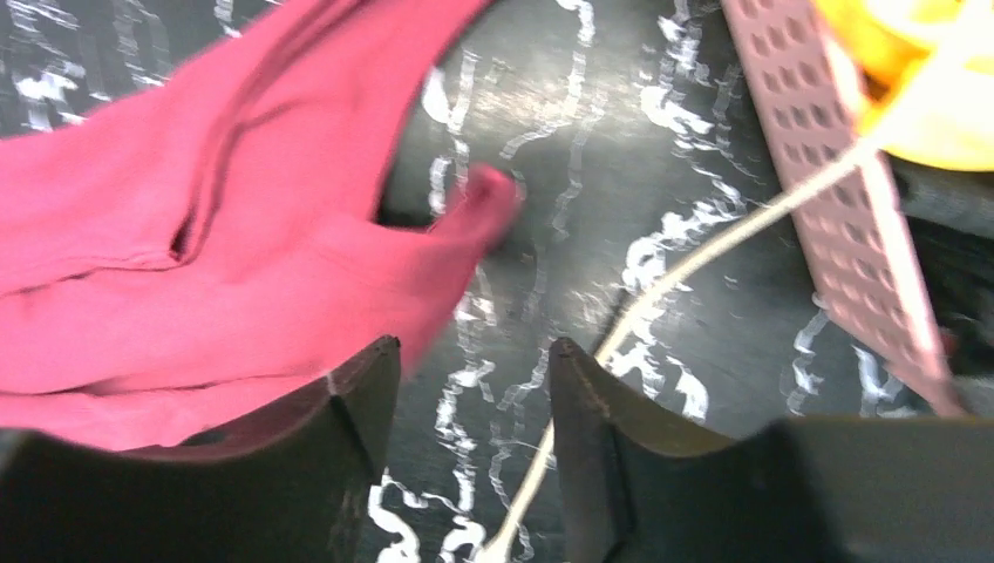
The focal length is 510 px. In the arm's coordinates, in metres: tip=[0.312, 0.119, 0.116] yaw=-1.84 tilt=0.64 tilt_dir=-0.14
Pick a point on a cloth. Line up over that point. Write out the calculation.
Cloth: pixel (205, 272)
Spot straight below the gripper: (498, 272)
Offset right in the picture ~ -0.143 m
Offset up in the picture ~ 0.001 m
Picture right, in the arm's axes = (cos(yaw), sin(yaw)) = (cos(-1.84), sin(-1.84)) = (-0.266, -0.964)
Picture up, in the arm's axes = (-sin(yaw), cos(yaw)) = (0.964, -0.266)
Move = offset right * picture right + offset up * picture up = -0.143 * (-0.266, -0.964) + 0.001 * (0.964, -0.266) = (0.039, 0.138) m
New position = tip + move = (0.312, 0.119) + (0.039, 0.138) = (0.351, 0.257) m
Length of the move = sqrt(0.039**2 + 0.138**2) = 0.143 m
Lined up to begin with (within 0.02 m)? 0.143 >= 0.02, so no
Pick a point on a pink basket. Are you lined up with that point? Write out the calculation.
Pink basket: pixel (802, 73)
Spot straight below the gripper: (498, 272)
Offset right in the picture ~ 0.106 m
Offset up in the picture ~ 0.081 m
Picture right, in the arm's axes = (cos(yaw), sin(yaw)) = (cos(-1.84), sin(-1.84)) = (-0.266, -0.964)
Picture up, in the arm's axes = (-sin(yaw), cos(yaw)) = (0.964, -0.266)
Move = offset right * picture right + offset up * picture up = 0.106 * (-0.266, -0.964) + 0.081 * (0.964, -0.266) = (0.050, -0.124) m
New position = tip + move = (0.312, 0.119) + (0.050, -0.124) = (0.362, -0.005) m
Length of the move = sqrt(0.050**2 + (-0.124)**2) = 0.134 m
Lined up (within 0.02 m)? 0.134 >= 0.02, so no
